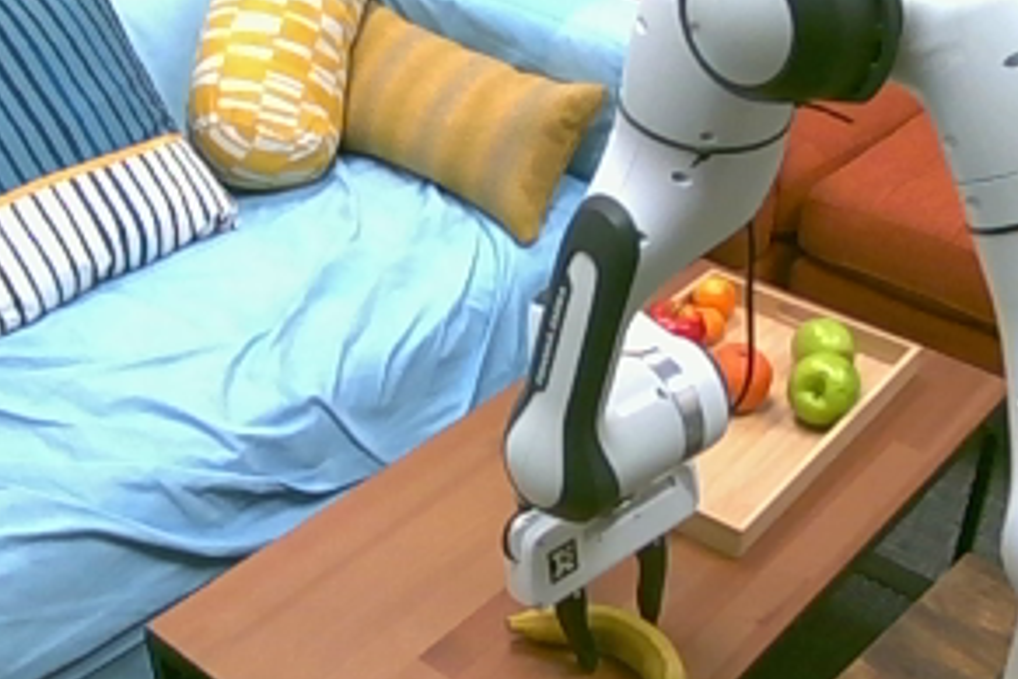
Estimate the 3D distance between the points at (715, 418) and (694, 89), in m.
0.287
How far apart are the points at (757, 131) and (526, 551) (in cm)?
41.6
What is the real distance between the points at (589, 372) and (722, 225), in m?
0.131
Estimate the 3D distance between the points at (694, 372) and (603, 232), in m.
0.180
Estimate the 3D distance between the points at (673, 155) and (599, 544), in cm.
40.9
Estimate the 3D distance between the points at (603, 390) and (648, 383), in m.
0.086
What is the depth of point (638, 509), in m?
1.174
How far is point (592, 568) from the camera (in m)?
1.153
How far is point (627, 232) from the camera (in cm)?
86.7
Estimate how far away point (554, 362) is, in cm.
93.9
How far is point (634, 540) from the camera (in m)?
1.180
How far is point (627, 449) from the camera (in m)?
0.967
